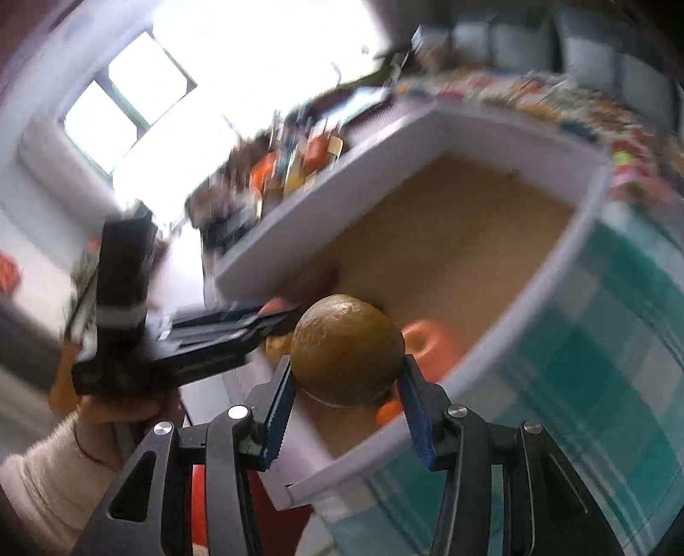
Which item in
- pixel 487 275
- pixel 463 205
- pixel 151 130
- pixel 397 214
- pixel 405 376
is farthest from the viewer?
pixel 151 130

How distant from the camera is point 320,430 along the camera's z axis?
23.7 cm

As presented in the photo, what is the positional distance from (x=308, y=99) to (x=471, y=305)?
1.231 m

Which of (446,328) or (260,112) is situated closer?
(446,328)

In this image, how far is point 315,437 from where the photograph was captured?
9.22 inches

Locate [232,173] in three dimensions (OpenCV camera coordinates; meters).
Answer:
(-0.488, -0.517, 0.975)

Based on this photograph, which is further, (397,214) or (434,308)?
(397,214)

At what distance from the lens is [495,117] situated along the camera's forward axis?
0.267 m

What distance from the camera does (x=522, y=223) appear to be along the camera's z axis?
0.846ft

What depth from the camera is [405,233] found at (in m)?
0.328

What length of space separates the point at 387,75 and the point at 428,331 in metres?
1.455

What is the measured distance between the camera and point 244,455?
0.061 meters

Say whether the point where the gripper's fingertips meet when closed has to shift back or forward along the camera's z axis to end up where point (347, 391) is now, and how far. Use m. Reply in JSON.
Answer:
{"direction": "back", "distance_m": 0.038}

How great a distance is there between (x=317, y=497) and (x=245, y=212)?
65.9 centimetres

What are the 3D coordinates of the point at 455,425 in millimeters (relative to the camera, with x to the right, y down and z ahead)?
(33, 39, 67)

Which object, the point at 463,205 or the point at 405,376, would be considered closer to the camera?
the point at 405,376

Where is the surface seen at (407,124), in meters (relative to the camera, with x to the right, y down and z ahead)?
(0.089, -0.245, 0.318)

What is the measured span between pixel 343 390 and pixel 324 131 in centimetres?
79.2

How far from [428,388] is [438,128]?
41.6cm

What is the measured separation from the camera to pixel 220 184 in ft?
2.979

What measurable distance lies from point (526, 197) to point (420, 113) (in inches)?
7.77

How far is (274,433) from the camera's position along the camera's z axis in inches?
2.95

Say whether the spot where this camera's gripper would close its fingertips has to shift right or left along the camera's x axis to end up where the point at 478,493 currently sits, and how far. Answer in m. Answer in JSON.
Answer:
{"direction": "right", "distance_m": 0.029}

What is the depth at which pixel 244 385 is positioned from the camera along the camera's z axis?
20.6 cm

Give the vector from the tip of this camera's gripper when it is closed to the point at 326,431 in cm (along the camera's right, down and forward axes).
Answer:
(-2.0, 9.9, 10.6)

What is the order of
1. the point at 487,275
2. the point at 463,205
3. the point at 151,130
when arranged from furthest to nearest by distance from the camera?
the point at 151,130
the point at 463,205
the point at 487,275

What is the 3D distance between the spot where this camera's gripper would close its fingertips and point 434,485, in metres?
0.162
